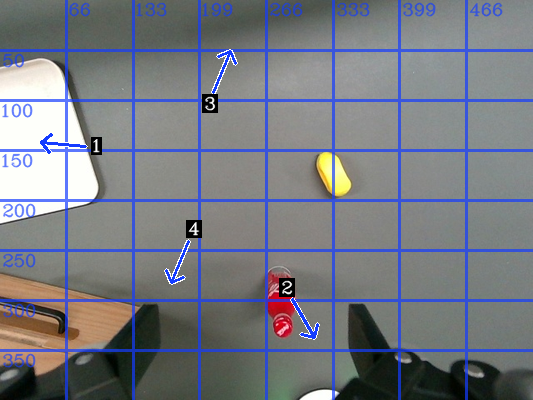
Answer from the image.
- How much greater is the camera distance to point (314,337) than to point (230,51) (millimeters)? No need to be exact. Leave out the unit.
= 98
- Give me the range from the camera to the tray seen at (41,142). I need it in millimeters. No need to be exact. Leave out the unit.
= 590
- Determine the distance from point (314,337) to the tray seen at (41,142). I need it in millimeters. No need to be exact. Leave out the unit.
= 656
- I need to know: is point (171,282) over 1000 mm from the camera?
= Nope.
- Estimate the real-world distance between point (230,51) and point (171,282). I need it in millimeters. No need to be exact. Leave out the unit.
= 458
